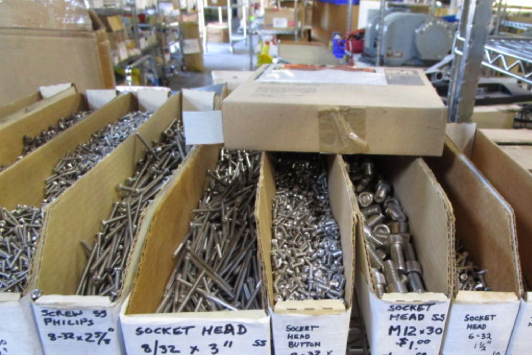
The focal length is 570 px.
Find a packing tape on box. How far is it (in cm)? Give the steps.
Location: (342, 129)
Edge pixels: (317, 111), (367, 148)
Span in pixels = √((367 − 317)² + (148 − 111)²) = 62 px
Actual span ≈ 7.3 cm
Depth = focal length × actual span / span in pixels = 570 × 7.3 / 62 = 67.1 cm
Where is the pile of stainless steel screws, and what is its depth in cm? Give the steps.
Location: (130, 215)
Edge pixels: (89, 293), (179, 121)
Span in pixels = √((179 − 89)² + (293 − 121)²) = 194 px
Actual span ≈ 25.2 cm
Depth = focal length × actual span / span in pixels = 570 × 25.2 / 194 = 74.0 cm
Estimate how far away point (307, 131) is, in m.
0.670
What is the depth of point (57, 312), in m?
0.491
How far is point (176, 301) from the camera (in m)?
0.623
